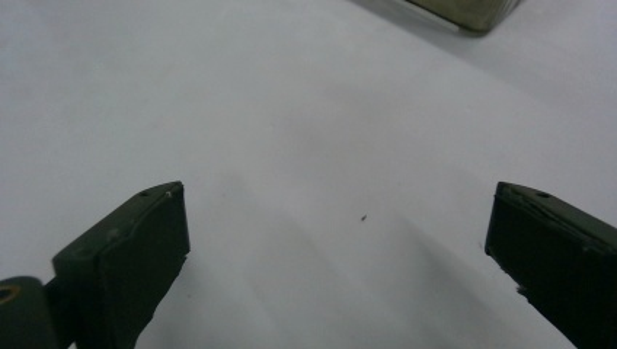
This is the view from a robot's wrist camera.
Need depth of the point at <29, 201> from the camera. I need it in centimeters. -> 13.2 cm.
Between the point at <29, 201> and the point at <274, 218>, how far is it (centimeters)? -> Around 10.4 cm, point to point.
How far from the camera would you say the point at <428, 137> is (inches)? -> I'd estimate 5.6 in.
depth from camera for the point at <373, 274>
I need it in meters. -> About 0.114 m.
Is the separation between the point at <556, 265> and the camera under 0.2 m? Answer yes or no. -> yes
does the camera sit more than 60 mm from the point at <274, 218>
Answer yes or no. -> yes
